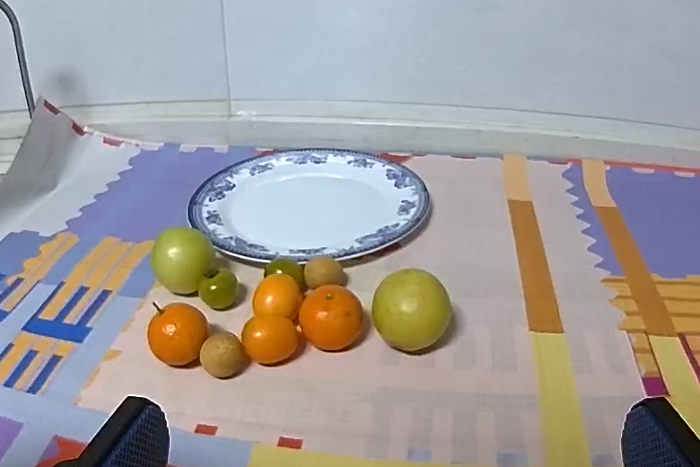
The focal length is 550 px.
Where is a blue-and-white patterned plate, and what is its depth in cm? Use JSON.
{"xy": [295, 203], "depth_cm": 51.8}
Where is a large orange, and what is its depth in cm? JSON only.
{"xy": [330, 316], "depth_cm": 33.7}
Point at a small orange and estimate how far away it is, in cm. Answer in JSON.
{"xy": [270, 337], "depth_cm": 32.7}
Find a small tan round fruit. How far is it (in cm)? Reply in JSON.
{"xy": [220, 356], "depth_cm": 31.6}
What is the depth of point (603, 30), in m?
0.528
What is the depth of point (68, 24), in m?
0.572
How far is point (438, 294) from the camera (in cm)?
34.0
